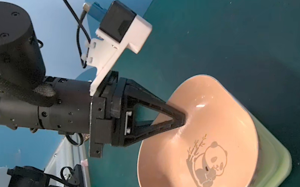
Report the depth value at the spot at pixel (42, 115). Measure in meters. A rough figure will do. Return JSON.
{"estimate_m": 0.28}

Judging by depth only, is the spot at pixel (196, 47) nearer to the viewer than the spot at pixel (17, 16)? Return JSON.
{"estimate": false}

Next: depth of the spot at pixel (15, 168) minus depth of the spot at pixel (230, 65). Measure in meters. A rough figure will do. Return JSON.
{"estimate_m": 0.14}

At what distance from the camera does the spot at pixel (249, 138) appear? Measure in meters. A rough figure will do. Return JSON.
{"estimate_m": 0.24}

